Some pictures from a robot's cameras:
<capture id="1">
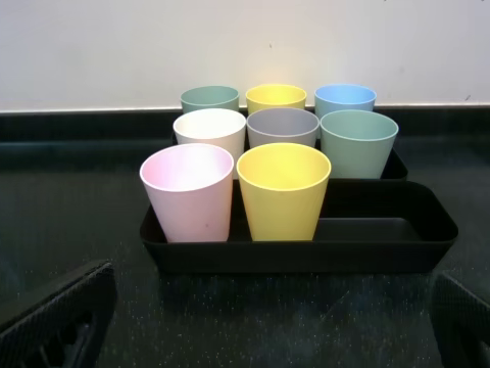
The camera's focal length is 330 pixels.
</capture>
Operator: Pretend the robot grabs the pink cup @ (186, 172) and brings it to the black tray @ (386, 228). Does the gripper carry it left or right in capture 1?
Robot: right
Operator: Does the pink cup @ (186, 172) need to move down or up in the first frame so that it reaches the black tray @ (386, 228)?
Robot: down
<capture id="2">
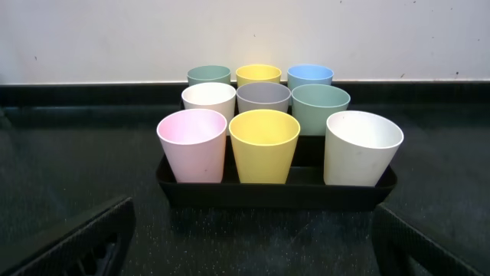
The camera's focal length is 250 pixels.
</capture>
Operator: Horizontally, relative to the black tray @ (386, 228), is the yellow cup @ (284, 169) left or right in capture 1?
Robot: left
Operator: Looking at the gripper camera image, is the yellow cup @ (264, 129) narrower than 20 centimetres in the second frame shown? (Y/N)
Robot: Y
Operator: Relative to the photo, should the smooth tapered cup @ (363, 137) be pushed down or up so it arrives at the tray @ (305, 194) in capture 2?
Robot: down
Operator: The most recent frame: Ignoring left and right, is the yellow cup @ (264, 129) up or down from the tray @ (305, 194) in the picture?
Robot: up
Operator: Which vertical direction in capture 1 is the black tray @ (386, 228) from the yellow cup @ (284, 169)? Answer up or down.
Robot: down
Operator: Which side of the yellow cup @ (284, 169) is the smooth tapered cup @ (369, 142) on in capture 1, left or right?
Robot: right
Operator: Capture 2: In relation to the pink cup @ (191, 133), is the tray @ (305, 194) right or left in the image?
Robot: right
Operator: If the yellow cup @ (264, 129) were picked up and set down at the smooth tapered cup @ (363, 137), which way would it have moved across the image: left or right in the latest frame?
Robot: right
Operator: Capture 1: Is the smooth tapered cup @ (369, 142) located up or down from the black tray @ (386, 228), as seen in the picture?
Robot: up
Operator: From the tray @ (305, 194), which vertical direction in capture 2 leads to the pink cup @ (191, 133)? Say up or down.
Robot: up
